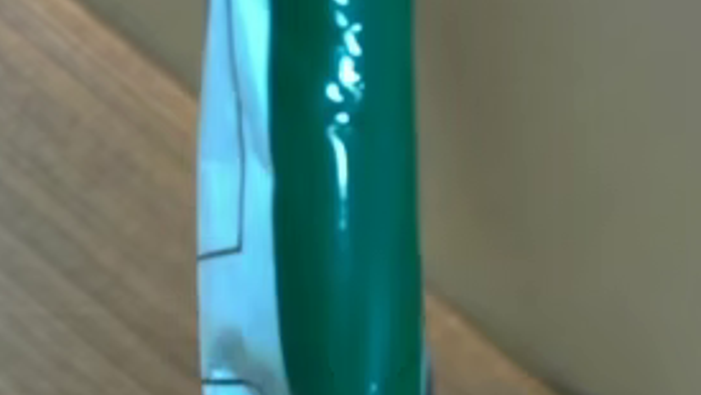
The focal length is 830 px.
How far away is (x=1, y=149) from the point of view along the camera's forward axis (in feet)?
0.892

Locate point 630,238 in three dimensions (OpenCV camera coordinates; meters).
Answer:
(0.092, 0.014, 0.274)

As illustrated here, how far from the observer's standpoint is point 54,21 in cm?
31.2

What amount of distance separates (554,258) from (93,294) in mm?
158

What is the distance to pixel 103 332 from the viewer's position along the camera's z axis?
253 mm

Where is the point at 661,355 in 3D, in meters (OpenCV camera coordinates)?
(0.111, 0.057, 0.296)

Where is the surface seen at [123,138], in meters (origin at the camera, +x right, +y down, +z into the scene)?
(-0.082, -0.021, 0.297)

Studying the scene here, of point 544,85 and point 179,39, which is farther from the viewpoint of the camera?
point 179,39

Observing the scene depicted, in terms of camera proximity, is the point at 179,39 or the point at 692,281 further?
the point at 179,39

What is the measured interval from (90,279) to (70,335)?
2.1 cm

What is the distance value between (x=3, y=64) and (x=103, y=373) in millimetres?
120

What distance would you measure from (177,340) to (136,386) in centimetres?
2.1

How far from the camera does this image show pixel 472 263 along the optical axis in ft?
1.031

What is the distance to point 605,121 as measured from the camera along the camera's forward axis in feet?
0.834

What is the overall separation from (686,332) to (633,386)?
0.037m

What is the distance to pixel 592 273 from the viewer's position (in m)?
0.290

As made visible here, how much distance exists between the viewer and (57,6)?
316mm

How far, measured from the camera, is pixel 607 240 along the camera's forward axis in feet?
0.917

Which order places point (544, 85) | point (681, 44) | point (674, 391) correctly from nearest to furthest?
point (681, 44)
point (544, 85)
point (674, 391)

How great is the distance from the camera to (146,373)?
252mm

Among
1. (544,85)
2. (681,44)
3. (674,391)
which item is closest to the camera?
(681,44)

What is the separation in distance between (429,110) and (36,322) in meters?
0.144
